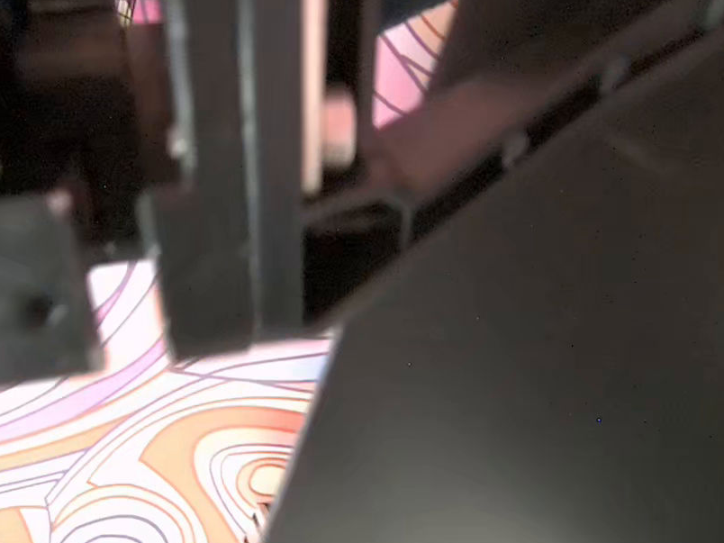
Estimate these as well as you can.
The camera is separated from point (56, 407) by 521 mm.
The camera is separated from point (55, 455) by 531 mm.
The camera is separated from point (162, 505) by 589 mm.
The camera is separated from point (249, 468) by 621 mm.
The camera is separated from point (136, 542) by 587 mm.
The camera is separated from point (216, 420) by 591 mm.
